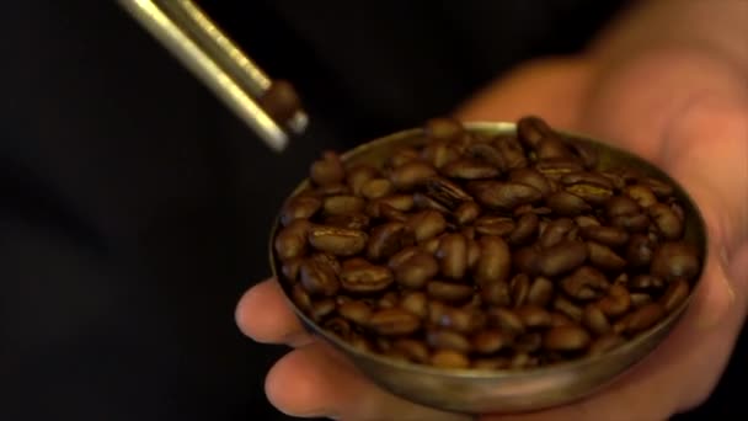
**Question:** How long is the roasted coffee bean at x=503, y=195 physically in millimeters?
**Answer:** 14 mm

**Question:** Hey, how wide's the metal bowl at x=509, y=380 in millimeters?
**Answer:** 68 mm

